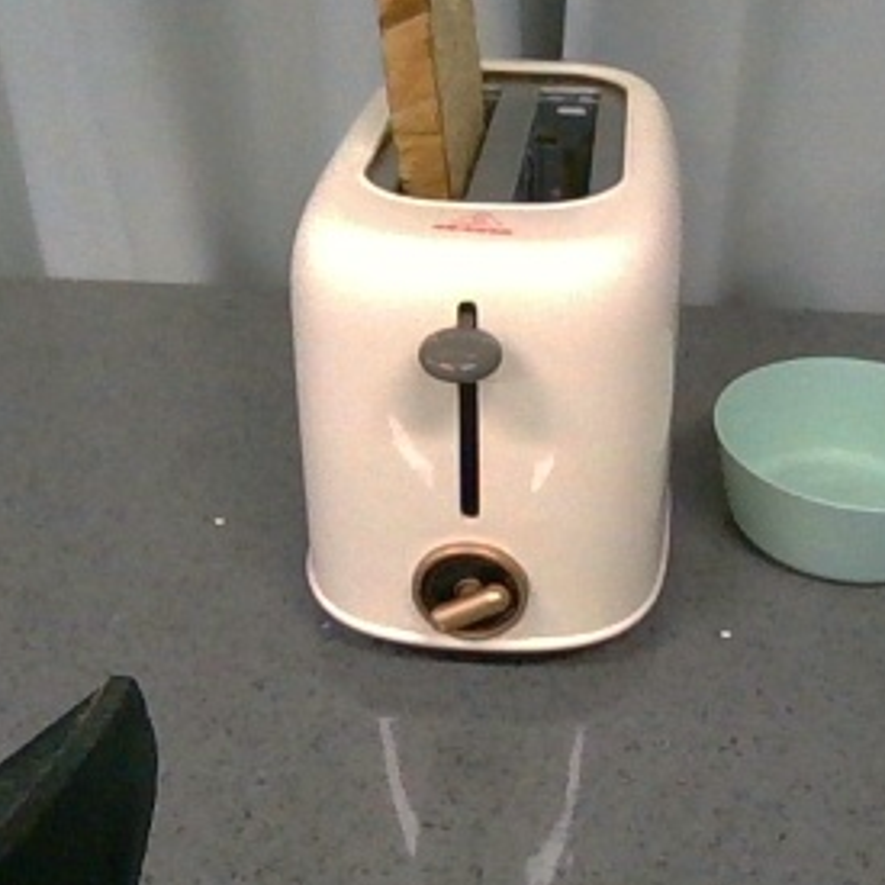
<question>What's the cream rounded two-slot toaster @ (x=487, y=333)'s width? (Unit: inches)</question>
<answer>4.7</answer>
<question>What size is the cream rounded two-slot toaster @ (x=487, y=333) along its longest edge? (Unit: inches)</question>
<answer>7.5</answer>
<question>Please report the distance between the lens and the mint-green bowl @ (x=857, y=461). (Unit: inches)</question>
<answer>22.5</answer>
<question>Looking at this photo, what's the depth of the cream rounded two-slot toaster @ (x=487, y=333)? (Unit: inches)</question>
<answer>14.9</answer>
